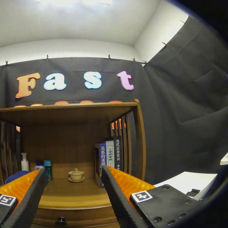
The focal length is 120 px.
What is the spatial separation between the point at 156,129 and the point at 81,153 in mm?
1021

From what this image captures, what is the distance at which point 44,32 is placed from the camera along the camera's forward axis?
1531 millimetres

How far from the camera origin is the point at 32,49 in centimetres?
152.3

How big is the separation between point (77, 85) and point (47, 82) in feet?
1.192

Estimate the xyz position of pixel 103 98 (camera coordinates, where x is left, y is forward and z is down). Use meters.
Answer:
(0.119, 1.353, -0.194)

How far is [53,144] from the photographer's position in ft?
1.990

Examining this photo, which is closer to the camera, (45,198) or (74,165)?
(45,198)

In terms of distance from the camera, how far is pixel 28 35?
1433 millimetres

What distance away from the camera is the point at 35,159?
21.31 inches

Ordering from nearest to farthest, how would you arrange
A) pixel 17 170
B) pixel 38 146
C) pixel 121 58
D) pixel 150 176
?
pixel 17 170 → pixel 38 146 → pixel 150 176 → pixel 121 58

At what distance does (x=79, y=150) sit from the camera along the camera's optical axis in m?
0.645

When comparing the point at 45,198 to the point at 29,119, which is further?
the point at 29,119

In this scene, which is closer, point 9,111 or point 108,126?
point 9,111

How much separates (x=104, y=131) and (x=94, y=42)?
2.227m

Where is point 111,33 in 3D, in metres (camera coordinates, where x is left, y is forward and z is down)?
(-0.154, 2.017, -1.944)

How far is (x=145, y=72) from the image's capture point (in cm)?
175.5

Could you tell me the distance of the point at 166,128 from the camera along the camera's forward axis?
1317mm

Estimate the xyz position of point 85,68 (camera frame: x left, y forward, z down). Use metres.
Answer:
(0.332, 1.445, -0.688)

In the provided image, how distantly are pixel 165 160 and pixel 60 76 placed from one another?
1.673 meters

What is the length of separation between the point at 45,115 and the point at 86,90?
98.0 cm

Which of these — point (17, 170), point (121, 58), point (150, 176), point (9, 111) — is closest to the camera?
point (9, 111)

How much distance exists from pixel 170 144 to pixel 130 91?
2.861ft

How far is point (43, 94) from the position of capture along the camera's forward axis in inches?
45.79
